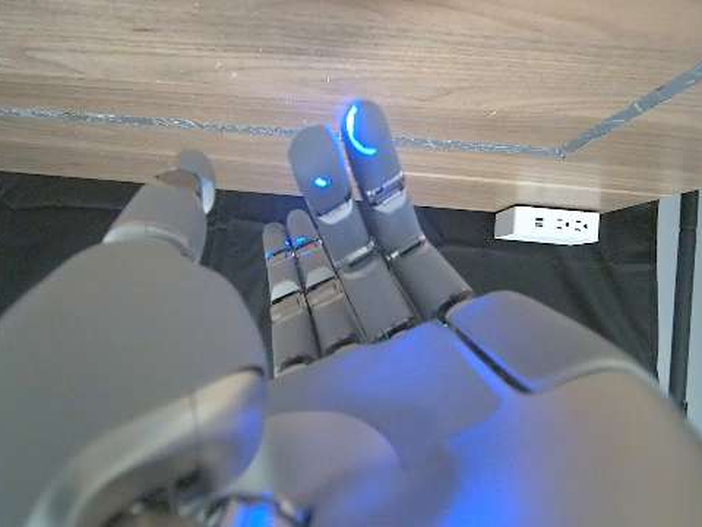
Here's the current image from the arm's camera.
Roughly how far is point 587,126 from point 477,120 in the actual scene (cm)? About 9.2cm
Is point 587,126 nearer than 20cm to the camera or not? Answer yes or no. No
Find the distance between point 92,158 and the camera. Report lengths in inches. About 18.5in
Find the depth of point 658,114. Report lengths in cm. About 26.7cm
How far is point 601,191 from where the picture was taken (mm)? About 457mm
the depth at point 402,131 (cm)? About 32.2cm
